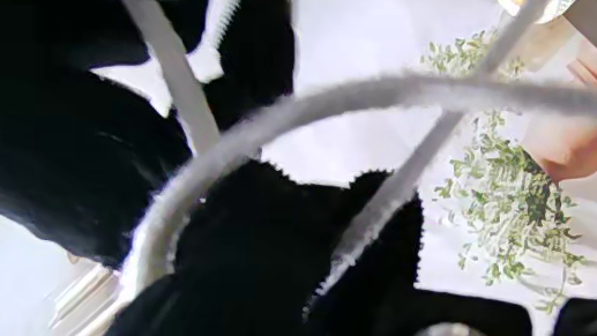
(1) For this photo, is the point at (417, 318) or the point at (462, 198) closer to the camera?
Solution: the point at (417, 318)
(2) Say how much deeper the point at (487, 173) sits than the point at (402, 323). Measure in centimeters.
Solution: around 45.1 cm
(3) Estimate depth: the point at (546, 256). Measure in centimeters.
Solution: around 49.3 cm
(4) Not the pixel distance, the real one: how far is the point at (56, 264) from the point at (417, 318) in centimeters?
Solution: around 77.7 cm
